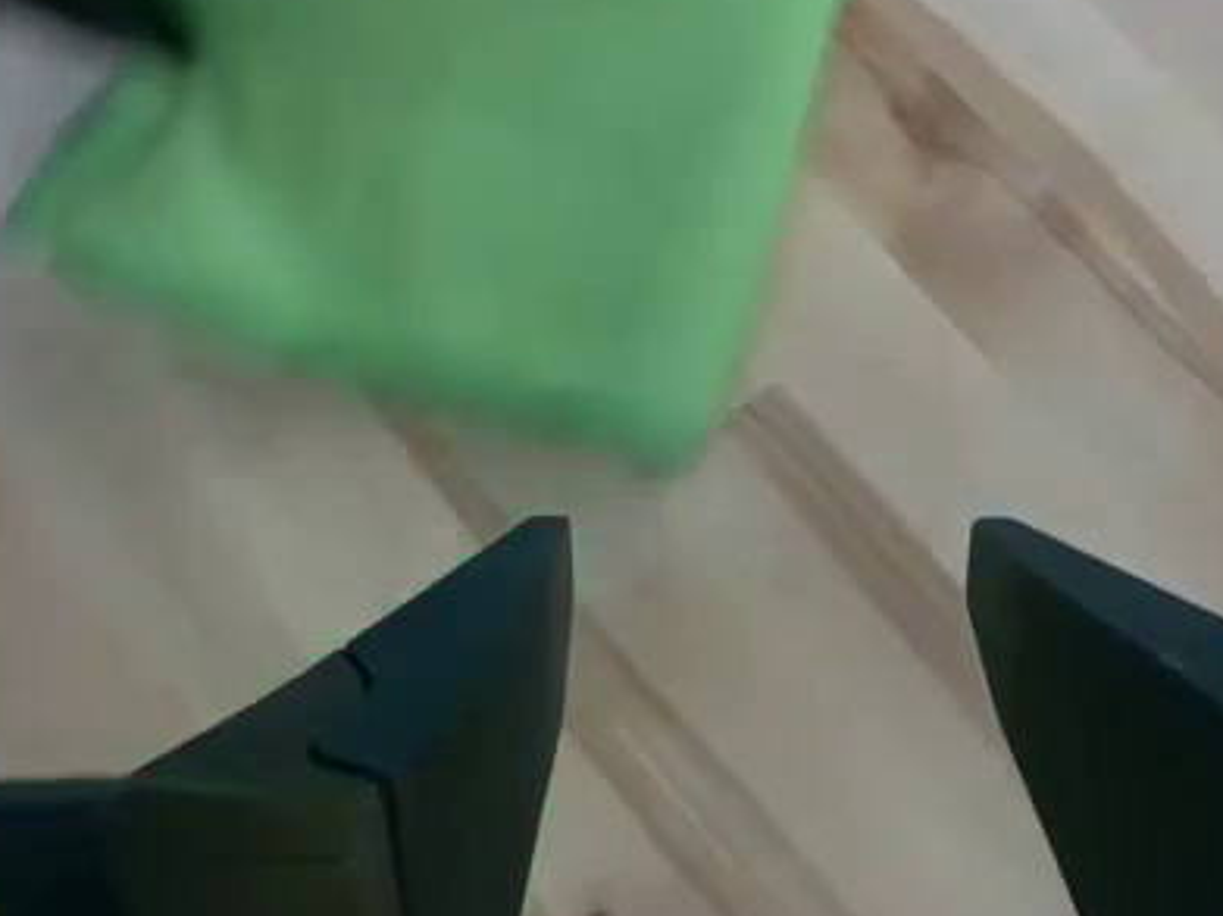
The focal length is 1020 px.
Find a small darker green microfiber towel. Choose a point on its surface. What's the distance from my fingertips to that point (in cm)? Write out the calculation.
Where the fingertips would meet: pixel (802, 563), depth ≈ 10.9 cm
Small darker green microfiber towel: pixel (439, 192), depth ≈ 26.6 cm
Forward = object depth - fingertip depth = 26.6 - 10.9 = 15.7 cm
Right of the fingertips ≈ -8.0 cm
Down from the fingertips ≈ -7.0 cm
Straight-line distance = √(forward² + right² + down²) = √(15.7² + (-8.0)² + (-7.0)²) = 19.0 cm
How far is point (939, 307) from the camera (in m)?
0.266
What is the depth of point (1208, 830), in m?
0.068
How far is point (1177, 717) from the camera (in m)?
0.071
